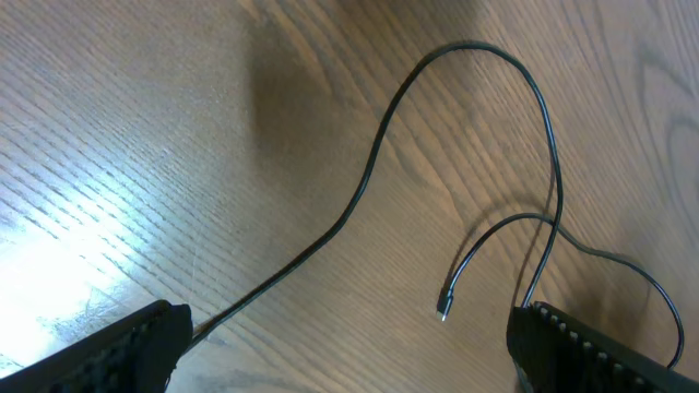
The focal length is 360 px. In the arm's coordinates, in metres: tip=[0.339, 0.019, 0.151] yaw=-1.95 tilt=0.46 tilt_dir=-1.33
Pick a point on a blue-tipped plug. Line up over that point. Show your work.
Blue-tipped plug: pixel (445, 300)
Going straight down, the gripper lands at: (261, 203)
Error right in the picture ≈ 0.156 m
Error up in the picture ≈ -0.099 m
Picture right, in the arm's axes = (cos(yaw), sin(yaw)) = (cos(-1.95), sin(-1.95)) = (-0.370, -0.929)
Picture up, in the arm's axes = (-sin(yaw), cos(yaw)) = (0.929, -0.370)
Move = error right × picture right + error up × picture up = 0.156 × (-0.370, -0.929) + (-0.099) × (0.929, -0.370) = (-0.150, -0.108) m
Target = tip + move = (0.339, 0.019) + (-0.150, -0.108) = (0.189, -0.089) m
Distance to move = √((-0.150)² + (-0.108)²) = 0.185 m
Lined up to begin with (within 0.02 m)? 0.185 ≥ 0.02, so no
